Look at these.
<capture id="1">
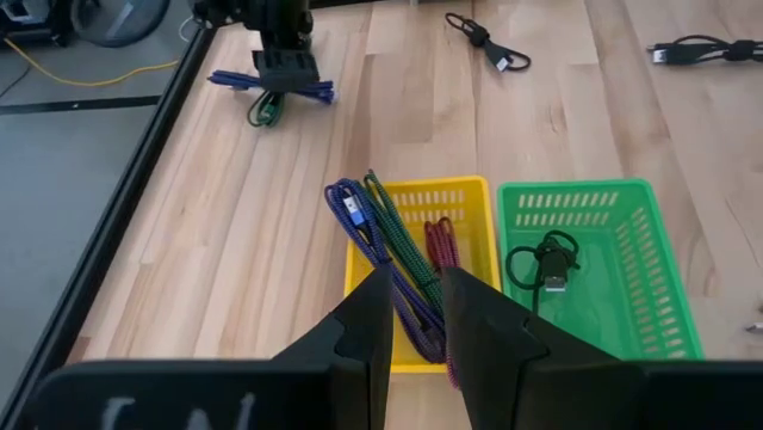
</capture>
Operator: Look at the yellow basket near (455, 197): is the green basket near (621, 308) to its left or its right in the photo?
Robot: right
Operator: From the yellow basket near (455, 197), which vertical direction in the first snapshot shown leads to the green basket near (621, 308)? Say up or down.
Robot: down
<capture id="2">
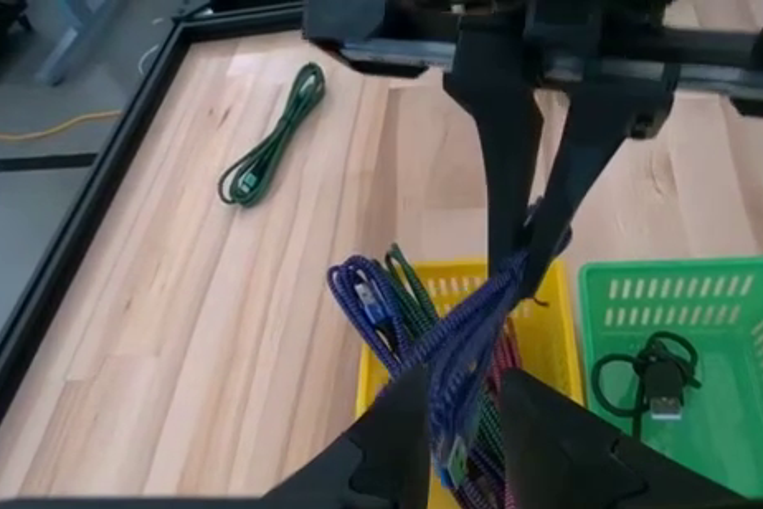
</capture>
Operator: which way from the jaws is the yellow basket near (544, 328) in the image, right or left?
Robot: right
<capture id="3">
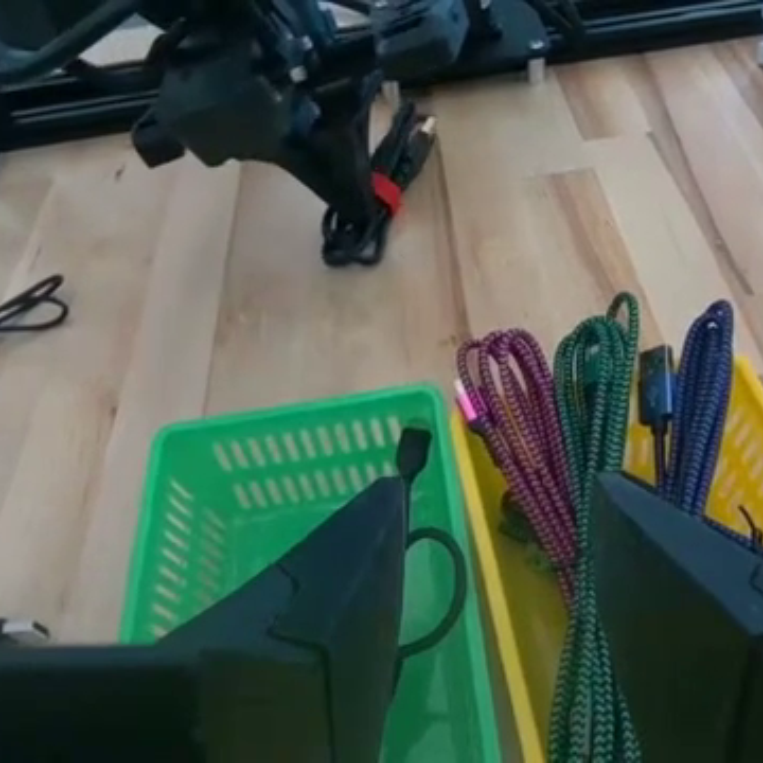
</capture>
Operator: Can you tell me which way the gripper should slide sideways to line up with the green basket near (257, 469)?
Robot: left
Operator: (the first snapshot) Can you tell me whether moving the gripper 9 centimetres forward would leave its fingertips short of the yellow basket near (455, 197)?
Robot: yes
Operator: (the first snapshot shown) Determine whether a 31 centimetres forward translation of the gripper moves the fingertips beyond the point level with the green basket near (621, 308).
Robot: yes
